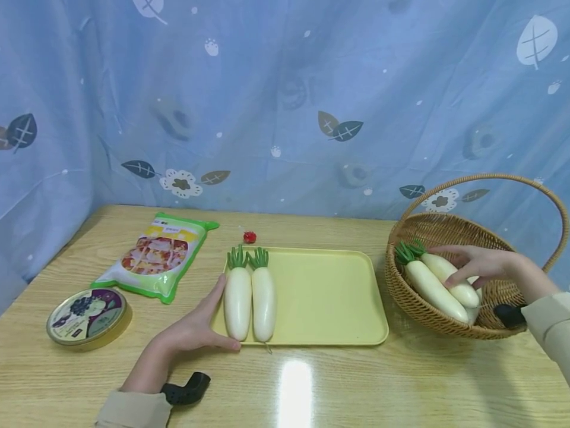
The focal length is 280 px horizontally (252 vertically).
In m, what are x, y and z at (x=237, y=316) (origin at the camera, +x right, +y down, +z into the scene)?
(-0.077, 0.186, 0.463)

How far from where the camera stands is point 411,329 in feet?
1.58

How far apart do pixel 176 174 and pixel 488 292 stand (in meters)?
0.69

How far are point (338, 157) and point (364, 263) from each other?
0.847ft

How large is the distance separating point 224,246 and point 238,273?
118 mm

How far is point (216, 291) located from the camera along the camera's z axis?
0.48m

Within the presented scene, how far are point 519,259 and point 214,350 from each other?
0.48 meters

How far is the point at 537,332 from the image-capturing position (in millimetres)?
303

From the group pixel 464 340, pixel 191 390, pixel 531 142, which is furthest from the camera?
pixel 531 142

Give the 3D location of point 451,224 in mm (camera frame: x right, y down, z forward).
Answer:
(363, 25, 569)

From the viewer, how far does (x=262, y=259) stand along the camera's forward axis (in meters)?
0.55

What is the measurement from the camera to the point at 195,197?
0.68 m

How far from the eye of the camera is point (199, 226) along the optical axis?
62.2 centimetres

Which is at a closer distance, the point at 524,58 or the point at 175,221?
the point at 524,58

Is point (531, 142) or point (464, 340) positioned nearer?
point (464, 340)

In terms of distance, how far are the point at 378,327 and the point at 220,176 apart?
0.47 metres

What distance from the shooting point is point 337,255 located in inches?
23.62

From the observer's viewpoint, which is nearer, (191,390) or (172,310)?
(191,390)

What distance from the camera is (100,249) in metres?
0.60

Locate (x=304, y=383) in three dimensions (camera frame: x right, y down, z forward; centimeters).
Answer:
(3.0, 28.1, 41.5)

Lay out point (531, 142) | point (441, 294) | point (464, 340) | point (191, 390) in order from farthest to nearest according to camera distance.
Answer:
point (531, 142), point (464, 340), point (441, 294), point (191, 390)

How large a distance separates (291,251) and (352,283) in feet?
0.49

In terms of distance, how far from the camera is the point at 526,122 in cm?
50.8
